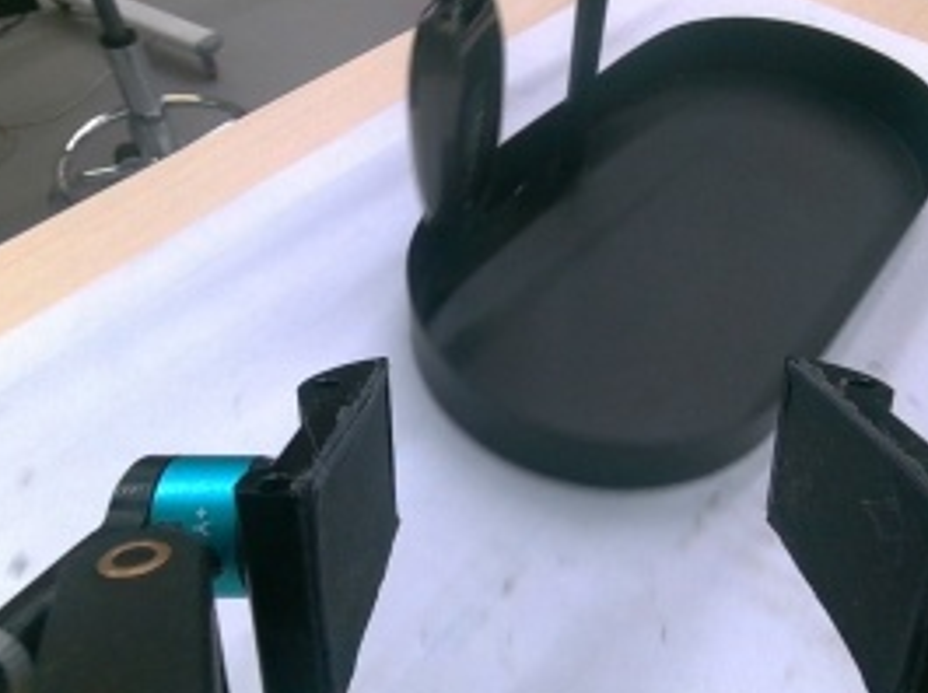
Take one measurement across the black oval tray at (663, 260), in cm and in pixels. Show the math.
Real size ≈ 15.3 cm
Edges: (520, 135), (822, 344)
Apparent size = √((822 - 520)² + (344 - 135)²) = 367 px
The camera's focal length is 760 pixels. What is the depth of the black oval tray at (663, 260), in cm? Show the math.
Distance from the camera = focal length · real size / apparent size = 760 · 15.3 / 367 = 31.7 cm
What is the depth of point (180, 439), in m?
0.26
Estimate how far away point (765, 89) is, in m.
0.41
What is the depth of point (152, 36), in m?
1.48
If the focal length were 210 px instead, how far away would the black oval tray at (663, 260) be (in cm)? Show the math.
Distance from the camera = focal length · real size / apparent size = 210 · 15.3 / 367 = 8.8 cm
